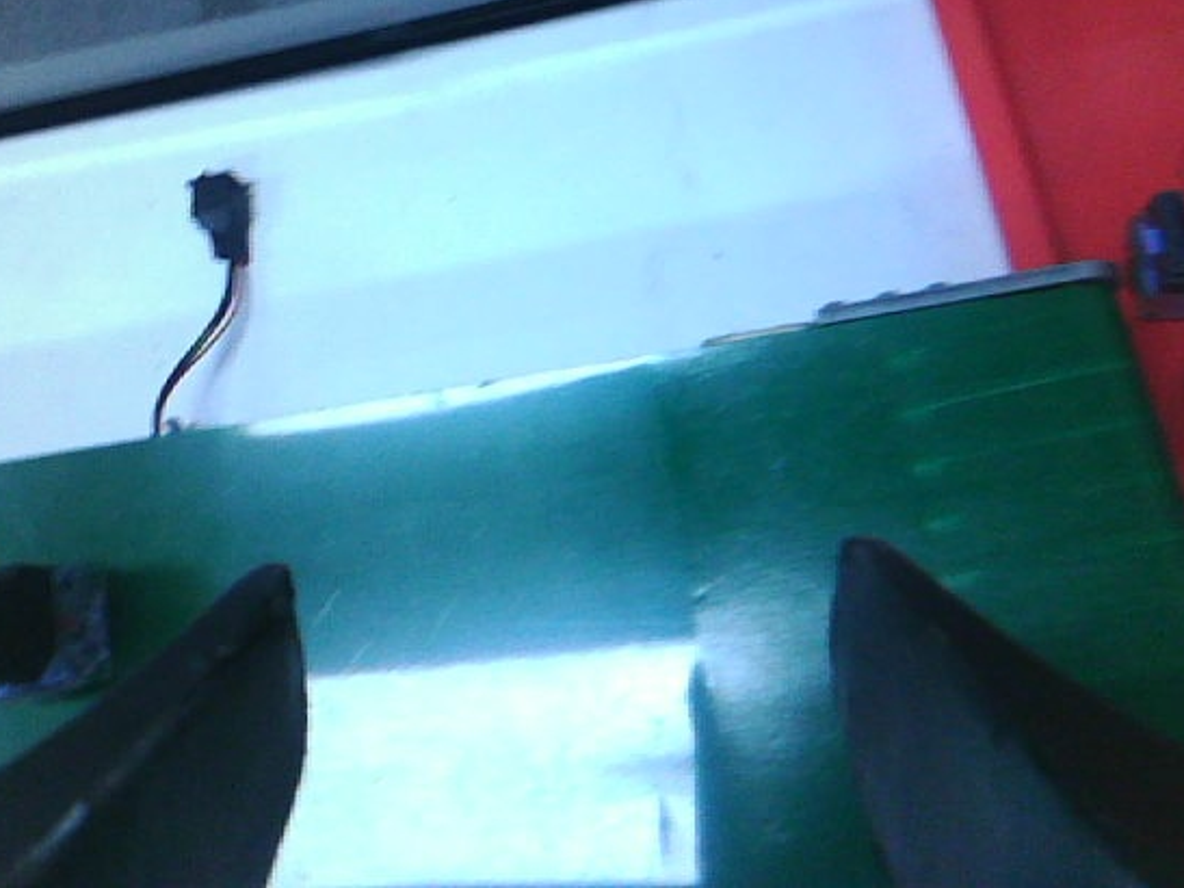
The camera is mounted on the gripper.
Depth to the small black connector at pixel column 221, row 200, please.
421 mm

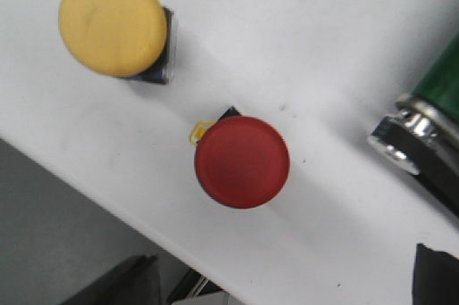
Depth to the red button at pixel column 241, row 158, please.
176 mm

